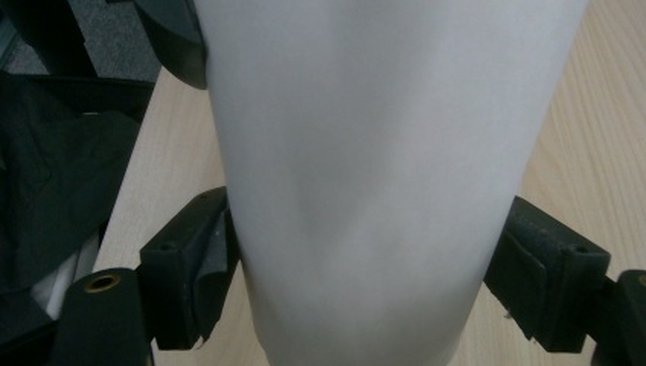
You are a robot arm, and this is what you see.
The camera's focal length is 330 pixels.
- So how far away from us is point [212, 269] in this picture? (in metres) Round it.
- 0.07 m
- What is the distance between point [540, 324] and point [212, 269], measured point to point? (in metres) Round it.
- 0.07 m
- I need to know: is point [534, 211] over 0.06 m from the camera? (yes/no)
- yes
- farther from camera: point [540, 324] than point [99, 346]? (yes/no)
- yes
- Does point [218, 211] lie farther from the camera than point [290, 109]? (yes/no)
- yes
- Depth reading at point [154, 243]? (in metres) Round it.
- 0.07 m
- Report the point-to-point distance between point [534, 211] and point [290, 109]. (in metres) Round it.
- 0.07 m
